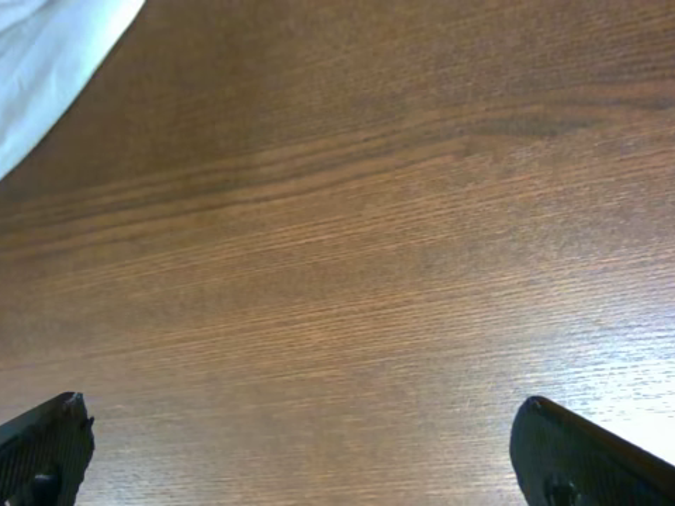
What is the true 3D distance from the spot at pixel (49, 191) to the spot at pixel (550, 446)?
11.9 in
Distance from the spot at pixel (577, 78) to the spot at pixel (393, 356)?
6.9 in
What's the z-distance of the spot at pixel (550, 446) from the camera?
3.3 in
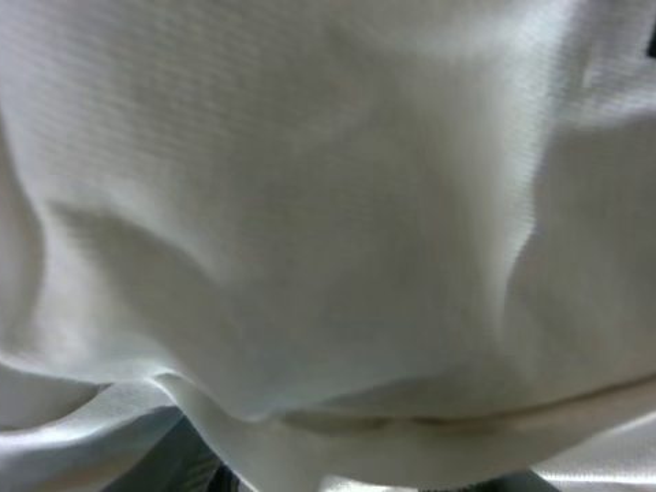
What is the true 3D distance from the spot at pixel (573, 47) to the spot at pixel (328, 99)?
1.4 in
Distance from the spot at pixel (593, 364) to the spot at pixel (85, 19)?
4.2 in
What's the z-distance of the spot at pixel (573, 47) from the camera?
2.5 in
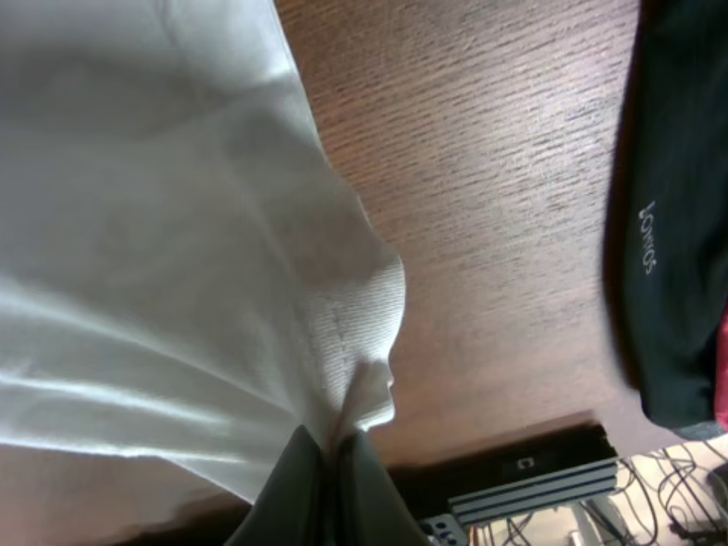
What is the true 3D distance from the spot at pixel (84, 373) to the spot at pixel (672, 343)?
9.9 in
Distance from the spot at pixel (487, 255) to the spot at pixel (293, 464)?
5.3 in
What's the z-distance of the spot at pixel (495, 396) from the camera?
10.4 in
